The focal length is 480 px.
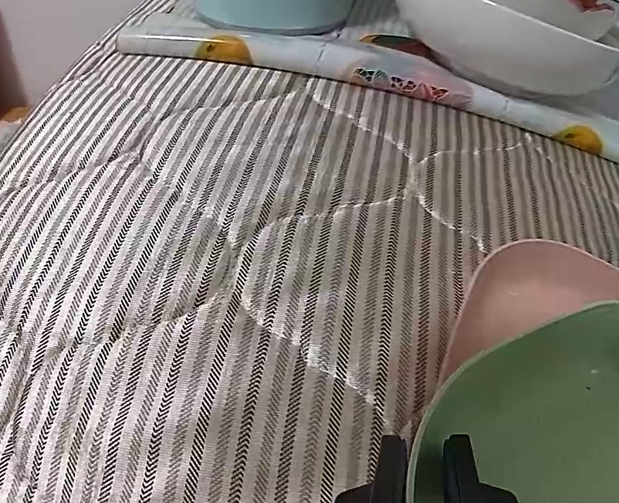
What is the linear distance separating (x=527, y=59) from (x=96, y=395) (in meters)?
0.291

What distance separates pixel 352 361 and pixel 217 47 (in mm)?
225

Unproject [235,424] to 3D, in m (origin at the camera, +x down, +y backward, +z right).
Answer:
(0.060, -0.161, -0.029)

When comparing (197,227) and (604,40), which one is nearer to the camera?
(197,227)

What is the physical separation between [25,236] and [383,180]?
7.33 inches

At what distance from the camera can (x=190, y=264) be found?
20.3 cm

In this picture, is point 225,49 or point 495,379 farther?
point 225,49

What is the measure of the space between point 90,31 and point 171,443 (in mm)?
512

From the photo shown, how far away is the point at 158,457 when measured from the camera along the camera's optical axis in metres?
0.151

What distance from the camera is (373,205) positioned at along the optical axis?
9.21 inches

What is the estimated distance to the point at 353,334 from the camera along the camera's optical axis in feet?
0.616

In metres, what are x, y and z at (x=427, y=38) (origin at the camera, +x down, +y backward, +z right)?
(-0.147, -0.292, 0.071)

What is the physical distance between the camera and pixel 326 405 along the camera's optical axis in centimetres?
16.8

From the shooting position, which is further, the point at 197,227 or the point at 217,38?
the point at 217,38

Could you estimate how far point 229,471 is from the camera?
0.151m

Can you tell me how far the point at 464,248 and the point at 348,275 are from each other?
0.061 m

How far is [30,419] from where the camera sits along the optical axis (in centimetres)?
15.4

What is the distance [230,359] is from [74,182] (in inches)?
5.30

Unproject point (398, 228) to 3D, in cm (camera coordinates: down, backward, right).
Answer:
(-1.1, -22.6, 4.2)

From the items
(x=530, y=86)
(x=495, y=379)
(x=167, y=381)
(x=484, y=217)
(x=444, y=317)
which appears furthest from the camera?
(x=530, y=86)

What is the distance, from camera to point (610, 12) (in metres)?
0.240

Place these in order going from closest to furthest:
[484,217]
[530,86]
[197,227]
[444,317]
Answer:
[444,317] < [197,227] < [484,217] < [530,86]

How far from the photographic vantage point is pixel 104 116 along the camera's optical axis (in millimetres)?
263
